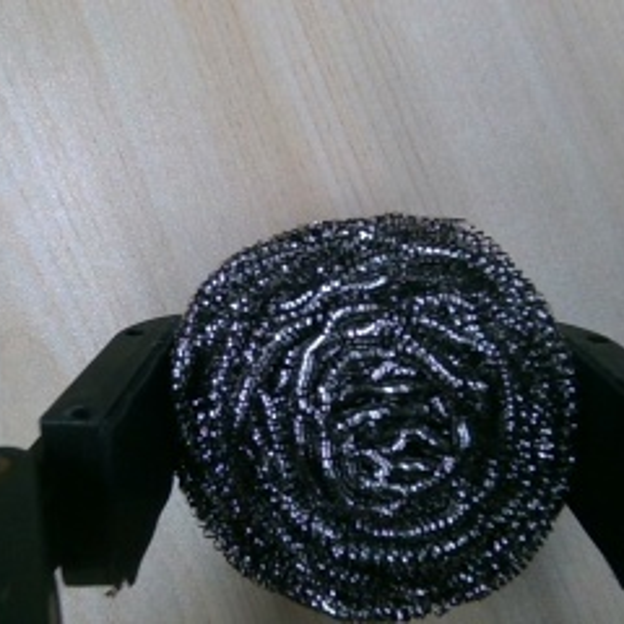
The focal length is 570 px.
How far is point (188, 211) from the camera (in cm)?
11.3
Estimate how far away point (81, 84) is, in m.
0.114
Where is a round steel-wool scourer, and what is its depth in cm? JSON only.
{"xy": [373, 373], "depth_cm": 6.5}
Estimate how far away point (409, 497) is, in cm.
6.5
